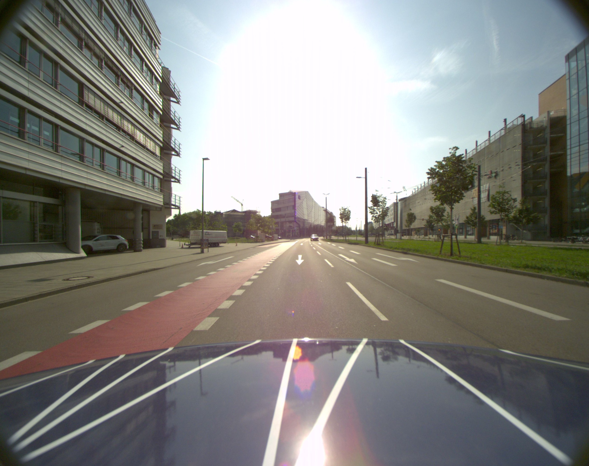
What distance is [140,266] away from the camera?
1127cm

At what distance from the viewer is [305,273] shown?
865 centimetres

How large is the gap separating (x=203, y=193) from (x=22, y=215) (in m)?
10.3

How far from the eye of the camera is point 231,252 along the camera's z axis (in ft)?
68.8

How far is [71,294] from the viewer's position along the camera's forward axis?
20.3 ft

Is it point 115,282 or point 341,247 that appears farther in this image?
point 341,247

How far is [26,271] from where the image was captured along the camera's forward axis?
9215 millimetres

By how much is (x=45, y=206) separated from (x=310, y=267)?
14.9 metres

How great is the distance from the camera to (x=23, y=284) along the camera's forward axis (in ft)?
22.8

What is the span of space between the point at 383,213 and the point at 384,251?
7206 millimetres

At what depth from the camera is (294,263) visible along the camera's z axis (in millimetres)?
11901

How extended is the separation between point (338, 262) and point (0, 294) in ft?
40.1

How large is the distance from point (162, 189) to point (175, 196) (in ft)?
6.15

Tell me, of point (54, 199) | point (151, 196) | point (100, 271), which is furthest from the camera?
point (151, 196)

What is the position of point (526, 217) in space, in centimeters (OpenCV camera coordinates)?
(3524, -274, 3163)

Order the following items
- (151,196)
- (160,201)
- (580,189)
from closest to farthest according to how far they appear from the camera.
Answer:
1. (151,196)
2. (160,201)
3. (580,189)

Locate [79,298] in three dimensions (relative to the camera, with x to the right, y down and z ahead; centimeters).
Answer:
(-610, 178, 582)

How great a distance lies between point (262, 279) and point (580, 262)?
16920 mm

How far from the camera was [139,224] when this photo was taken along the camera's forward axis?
59.7 feet

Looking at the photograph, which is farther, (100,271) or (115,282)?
(100,271)

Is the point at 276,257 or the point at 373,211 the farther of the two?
the point at 373,211

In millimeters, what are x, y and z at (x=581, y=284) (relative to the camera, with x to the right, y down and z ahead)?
(7817, 1337, 5650)

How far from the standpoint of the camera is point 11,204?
10.7m
